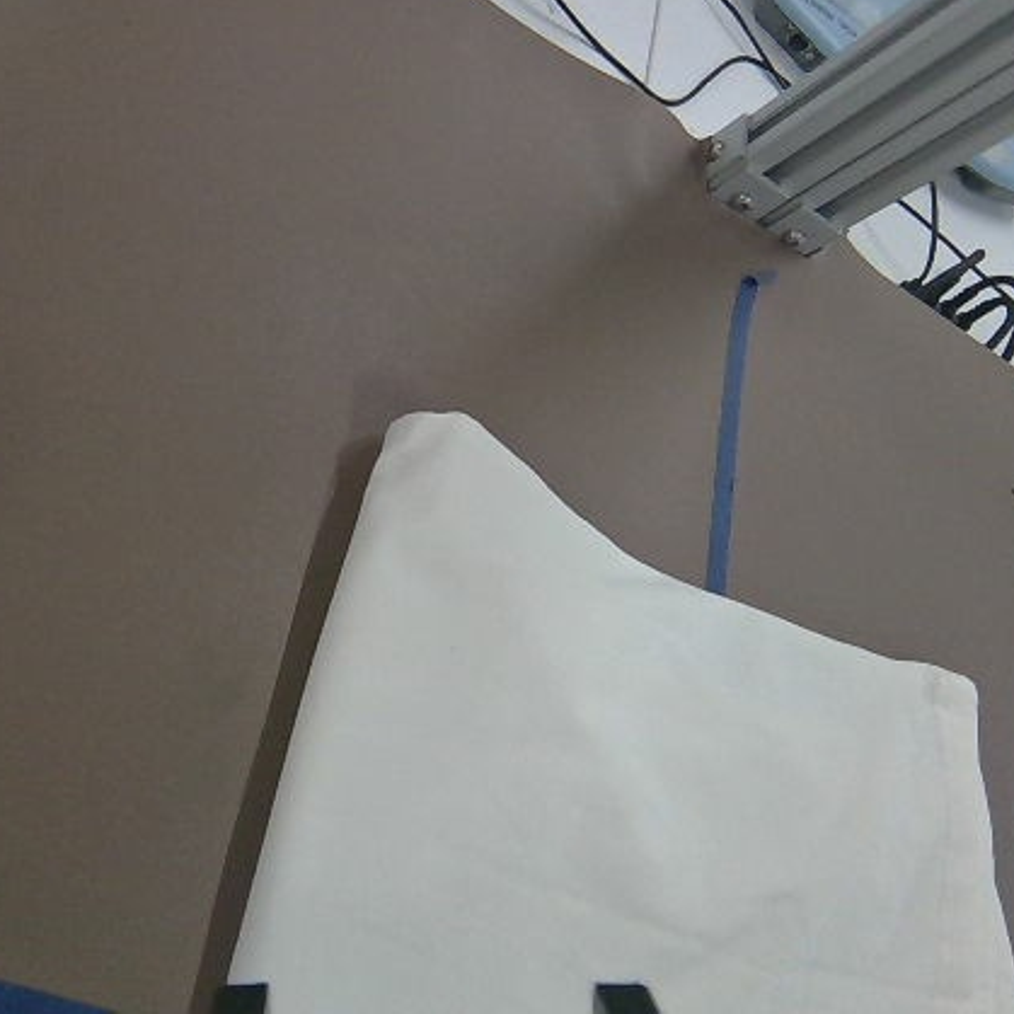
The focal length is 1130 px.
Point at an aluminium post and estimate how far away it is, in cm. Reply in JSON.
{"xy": [935, 47], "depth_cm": 41.2}
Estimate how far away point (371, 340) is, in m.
0.380
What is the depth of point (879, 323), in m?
0.539
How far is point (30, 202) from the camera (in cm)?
33.3
